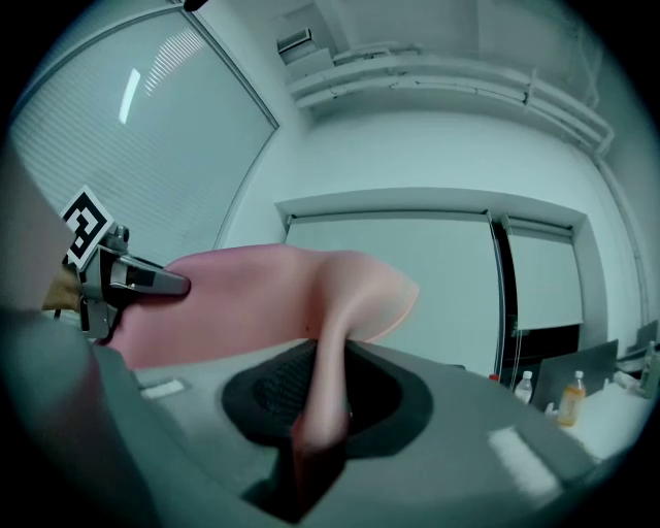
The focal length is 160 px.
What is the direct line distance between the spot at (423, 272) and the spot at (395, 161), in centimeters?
66.3cm.
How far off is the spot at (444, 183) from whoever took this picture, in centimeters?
63.7cm.
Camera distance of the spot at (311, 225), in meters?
1.031m.
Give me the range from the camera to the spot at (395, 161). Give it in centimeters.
78.4cm.
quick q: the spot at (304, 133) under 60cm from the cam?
No.
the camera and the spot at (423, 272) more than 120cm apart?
No.
